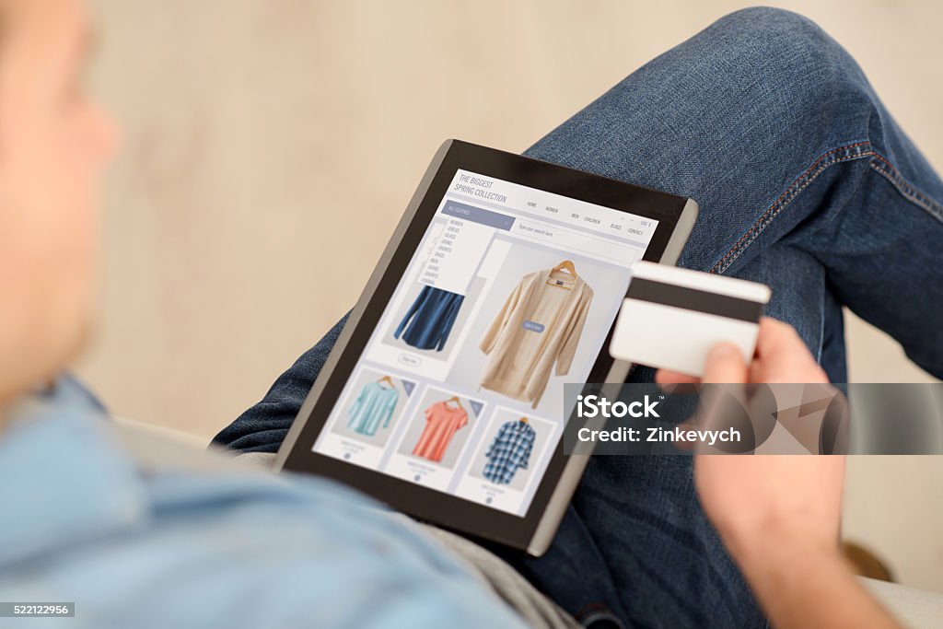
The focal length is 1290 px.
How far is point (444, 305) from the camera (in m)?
0.870
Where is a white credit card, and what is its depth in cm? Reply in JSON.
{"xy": [684, 317], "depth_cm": 76.3}
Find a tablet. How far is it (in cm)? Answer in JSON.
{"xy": [483, 341], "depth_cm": 85.9}
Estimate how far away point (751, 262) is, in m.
0.957
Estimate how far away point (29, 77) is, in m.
0.587
